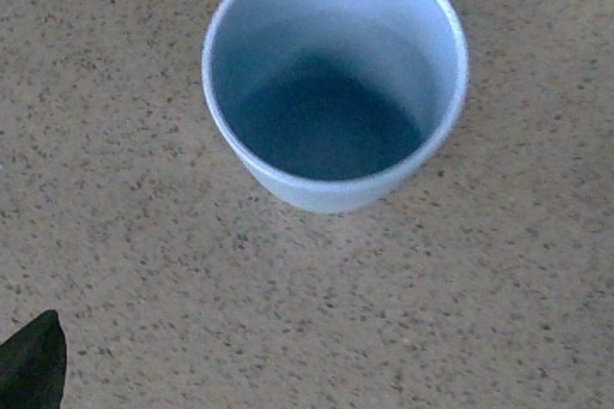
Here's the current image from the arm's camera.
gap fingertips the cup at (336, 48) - 17.8 cm
